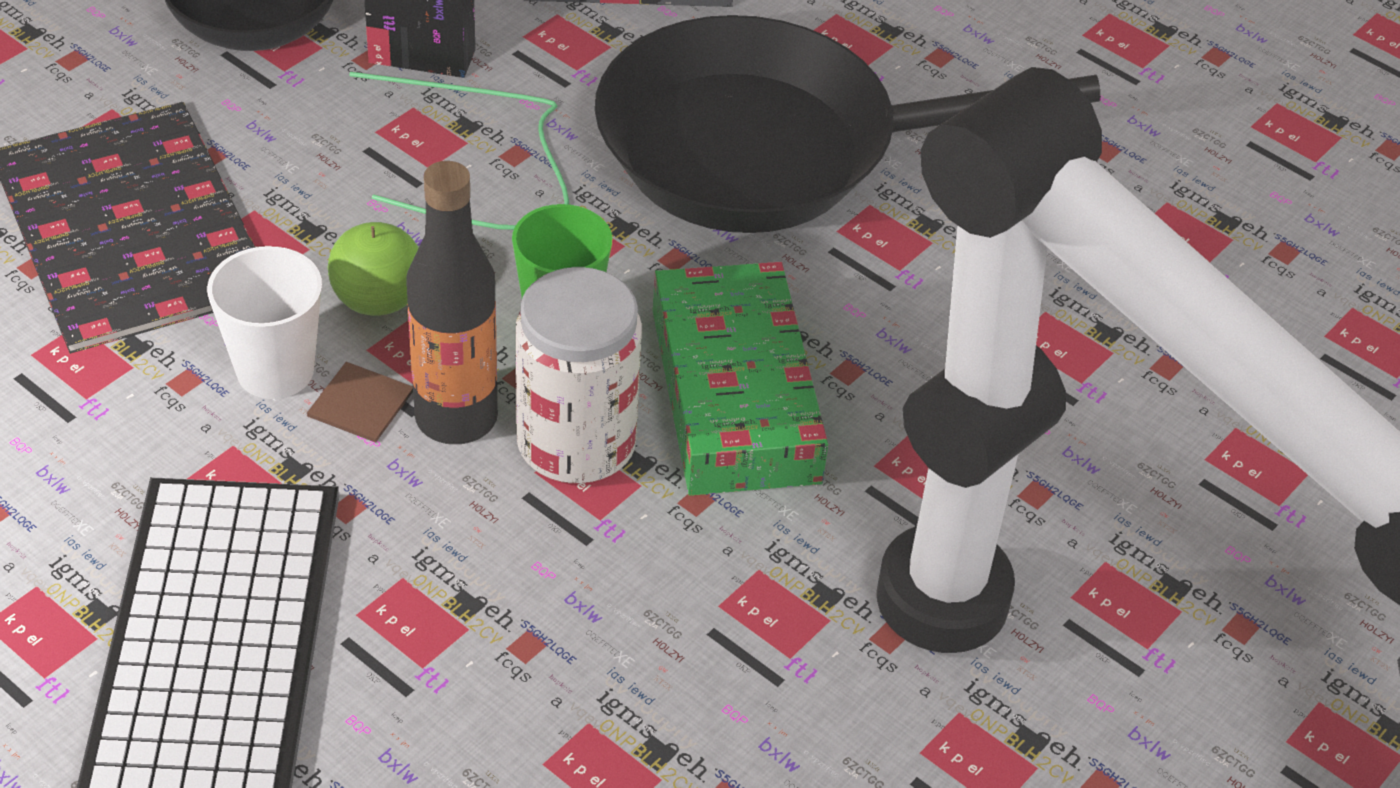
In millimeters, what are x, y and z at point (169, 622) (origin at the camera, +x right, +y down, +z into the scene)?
(-346, 149, 1472)

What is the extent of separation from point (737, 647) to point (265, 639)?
1.017 feet

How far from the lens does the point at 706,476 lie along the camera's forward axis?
157.6 centimetres

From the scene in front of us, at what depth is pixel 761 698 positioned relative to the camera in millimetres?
1477

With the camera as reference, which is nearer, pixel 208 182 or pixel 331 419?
pixel 331 419

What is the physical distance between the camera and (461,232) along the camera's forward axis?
1.480 metres

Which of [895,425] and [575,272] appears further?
[895,425]

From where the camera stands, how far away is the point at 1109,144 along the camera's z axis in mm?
1867

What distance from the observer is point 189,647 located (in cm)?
145.9

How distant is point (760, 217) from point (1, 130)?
0.615 m

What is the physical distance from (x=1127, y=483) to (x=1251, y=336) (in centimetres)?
36.7

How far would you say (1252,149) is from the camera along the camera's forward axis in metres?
1.873

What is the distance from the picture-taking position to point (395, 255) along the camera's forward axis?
165.0cm

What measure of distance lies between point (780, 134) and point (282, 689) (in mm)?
661

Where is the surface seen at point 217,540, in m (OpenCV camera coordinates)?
(-0.325, 0.099, 1.519)

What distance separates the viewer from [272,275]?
5.323ft

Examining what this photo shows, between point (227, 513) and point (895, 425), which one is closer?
point (227, 513)
